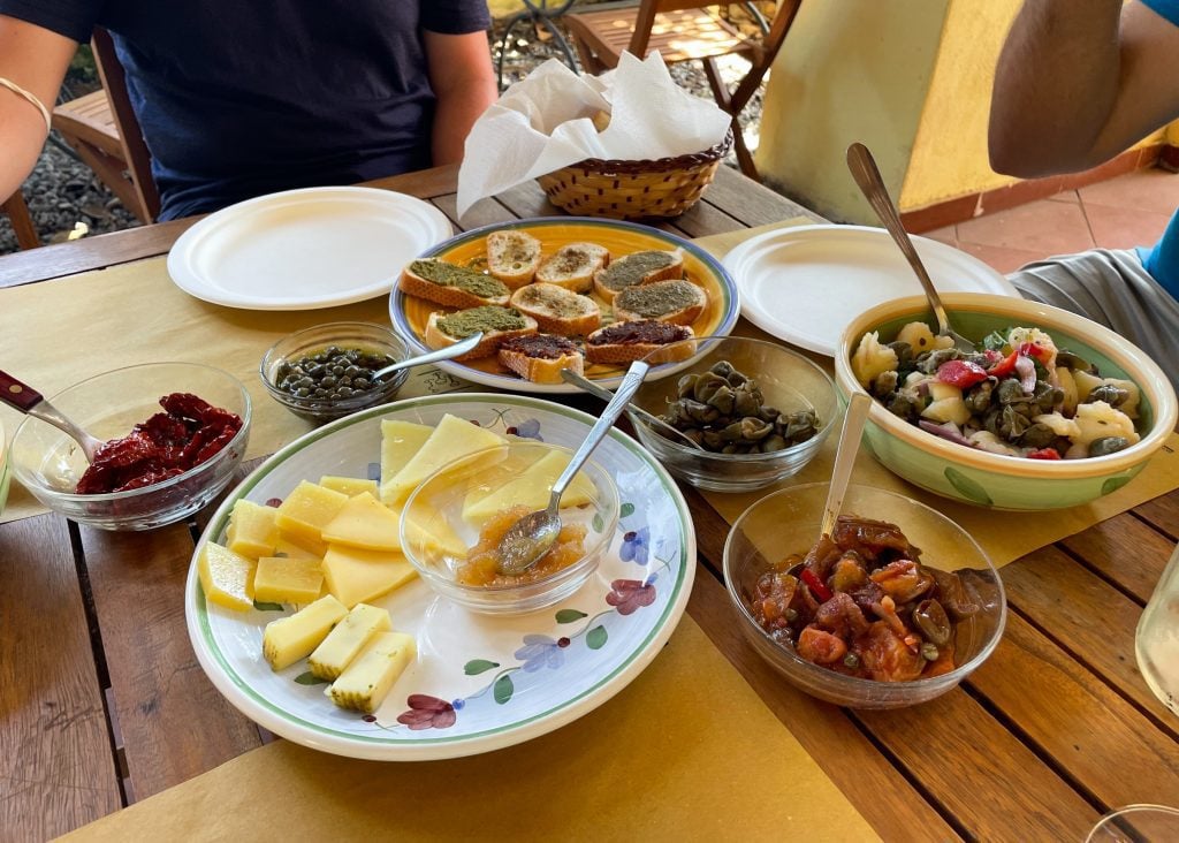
From one end to the other, the empty white plate at [839, 278] is roughly 21.2 cm.
The platter of crostini at [561, 300] appears at a camera distance of 81.2 cm.
The estimated distance from the white paper napkin at [571, 130] to the empty white plate at [839, 278] is 25.1 cm.
From the lens, the empty white plate at [839, 278] is about 84.0 cm away.
Of the oval yellow platter at [554, 241] and the floral decorated plate at [454, 642], the one in front from the camera's view is the floral decorated plate.
